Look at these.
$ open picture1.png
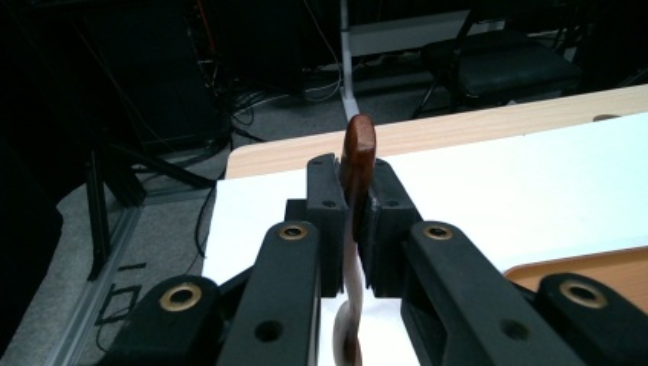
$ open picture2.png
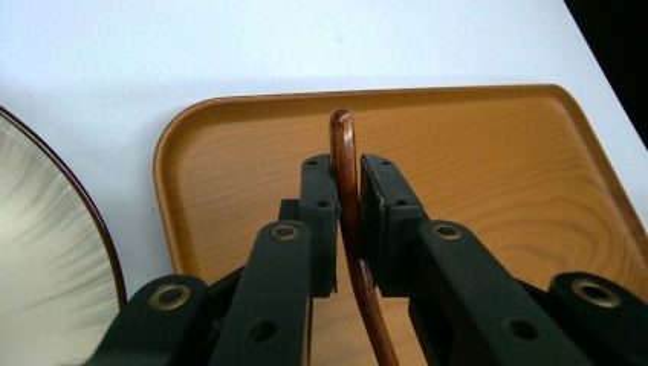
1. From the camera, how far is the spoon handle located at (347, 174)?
9.3 centimeters
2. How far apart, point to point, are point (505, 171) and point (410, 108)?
9.2 centimeters
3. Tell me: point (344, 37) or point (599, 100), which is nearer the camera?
Point (344, 37)
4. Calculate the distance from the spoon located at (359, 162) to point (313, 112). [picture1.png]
176.8 centimeters
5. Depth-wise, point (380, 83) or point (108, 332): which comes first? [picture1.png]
Point (108, 332)
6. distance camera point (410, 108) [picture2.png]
21.9 centimeters
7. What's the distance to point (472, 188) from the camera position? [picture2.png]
22.2 centimeters
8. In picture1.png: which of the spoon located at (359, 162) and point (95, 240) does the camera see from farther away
Point (95, 240)
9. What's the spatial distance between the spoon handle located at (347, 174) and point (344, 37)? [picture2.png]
15.6 centimeters
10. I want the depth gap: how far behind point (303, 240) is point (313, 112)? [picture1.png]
174.0 centimeters
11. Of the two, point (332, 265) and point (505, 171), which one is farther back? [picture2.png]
Point (505, 171)
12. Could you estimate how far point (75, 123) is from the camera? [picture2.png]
12.9 centimeters
